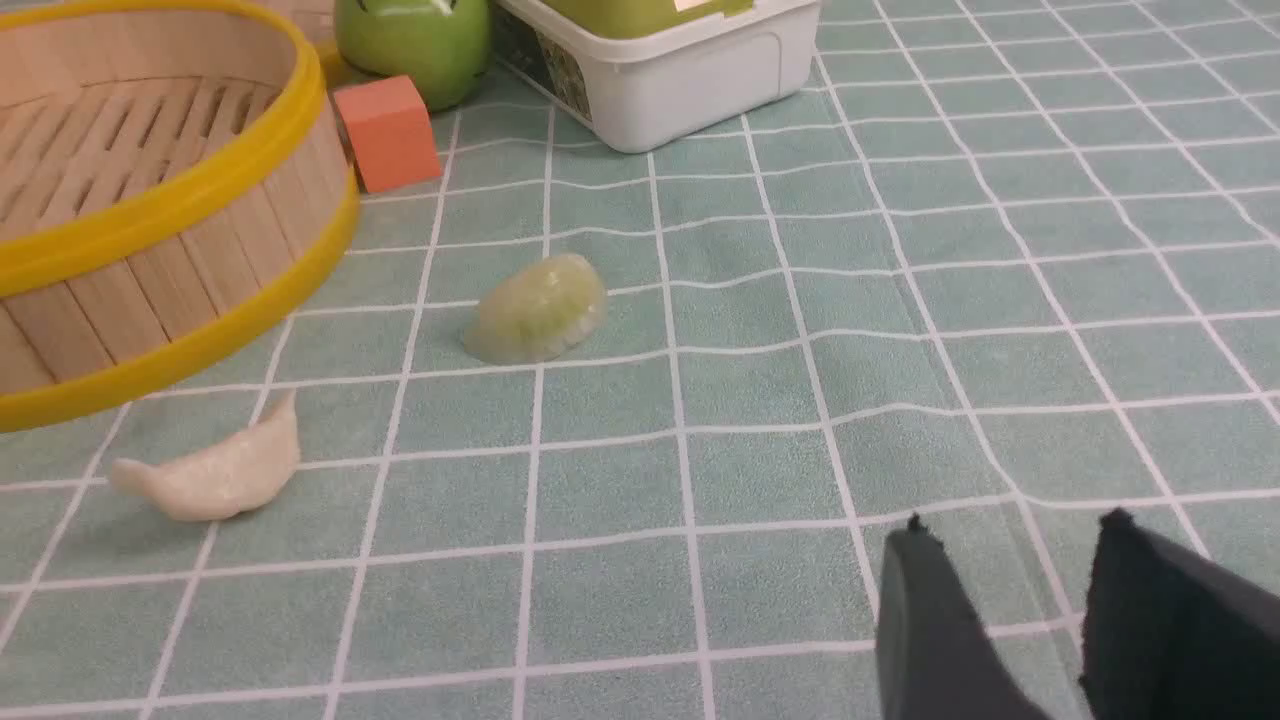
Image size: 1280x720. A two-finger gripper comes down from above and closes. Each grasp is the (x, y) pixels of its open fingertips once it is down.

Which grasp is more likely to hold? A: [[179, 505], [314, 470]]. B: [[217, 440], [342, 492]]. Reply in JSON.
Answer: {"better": "B", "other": "finger_hits_object"}

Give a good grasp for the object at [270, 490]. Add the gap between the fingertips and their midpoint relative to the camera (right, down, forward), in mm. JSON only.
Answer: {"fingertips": [[84, 523], [360, 460]], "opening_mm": 80, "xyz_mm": [-131, 35, 275]}

